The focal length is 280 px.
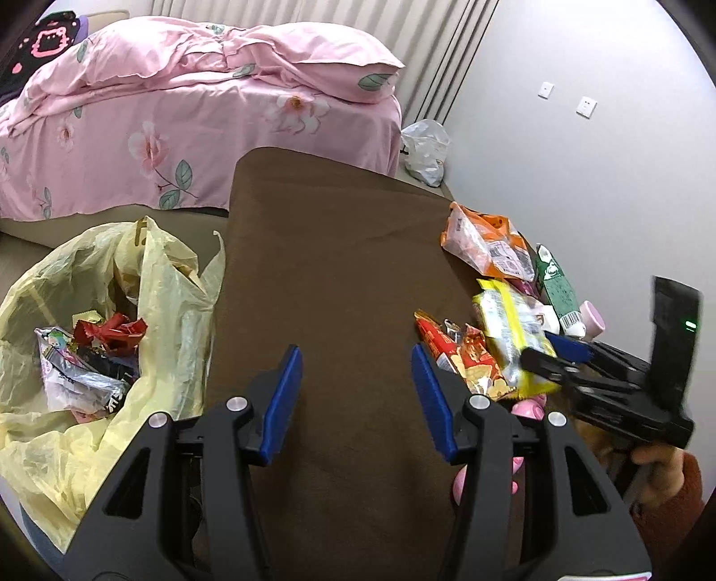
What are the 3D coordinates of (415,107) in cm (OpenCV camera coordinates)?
(47.3, -139.9, 179.9)

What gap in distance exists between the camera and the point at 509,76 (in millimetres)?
1037

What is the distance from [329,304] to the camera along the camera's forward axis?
7.55 inches

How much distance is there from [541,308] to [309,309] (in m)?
0.251

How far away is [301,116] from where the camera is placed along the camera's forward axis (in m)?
0.377

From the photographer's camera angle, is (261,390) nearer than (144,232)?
Yes

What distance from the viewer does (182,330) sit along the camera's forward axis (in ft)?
0.497

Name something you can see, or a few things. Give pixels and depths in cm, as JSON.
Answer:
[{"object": "yellow trash bag", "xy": [169, 321], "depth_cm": 15.0}, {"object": "pink bed", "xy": [202, 111], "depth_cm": 34.7}, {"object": "yellow packet", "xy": [509, 330], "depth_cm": 20.3}, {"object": "red-gold wrapper", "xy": [464, 357], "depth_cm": 17.7}, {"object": "bare brown table", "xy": [332, 250], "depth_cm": 23.0}]

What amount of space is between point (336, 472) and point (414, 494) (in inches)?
1.87

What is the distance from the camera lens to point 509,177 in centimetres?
110.1

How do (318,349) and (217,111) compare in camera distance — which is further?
(217,111)

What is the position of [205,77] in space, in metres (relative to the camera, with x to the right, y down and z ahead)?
(-0.263, -0.365, 0.325)

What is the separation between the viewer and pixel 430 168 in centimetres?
165.8

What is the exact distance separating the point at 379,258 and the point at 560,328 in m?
0.211

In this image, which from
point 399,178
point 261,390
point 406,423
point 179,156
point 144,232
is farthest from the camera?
point 399,178

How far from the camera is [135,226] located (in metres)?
0.166

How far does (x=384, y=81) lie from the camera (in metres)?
0.316

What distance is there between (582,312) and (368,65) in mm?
436
